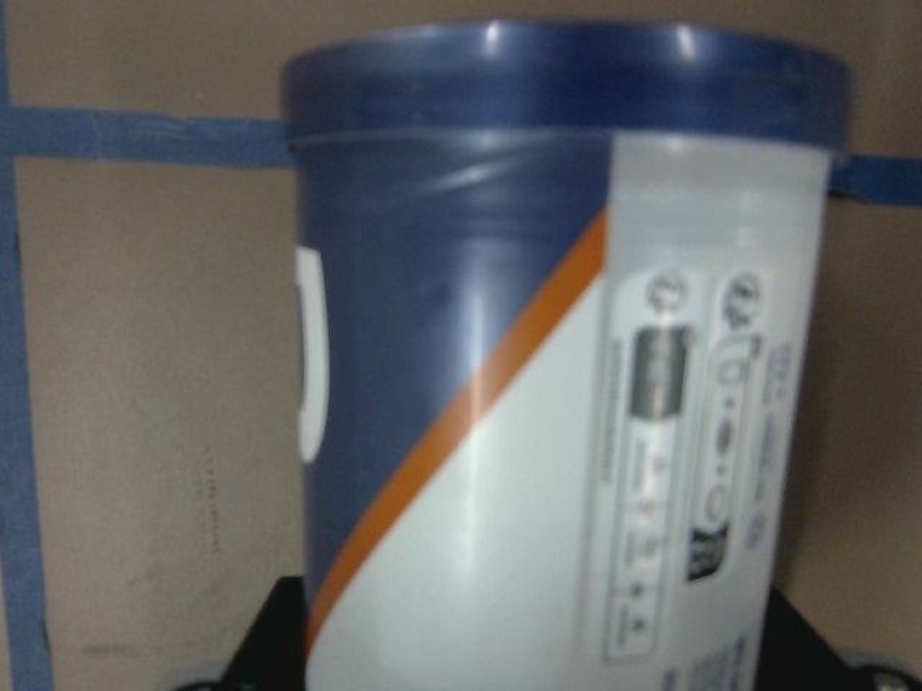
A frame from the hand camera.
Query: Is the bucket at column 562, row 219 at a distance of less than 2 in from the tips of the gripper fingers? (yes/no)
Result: no
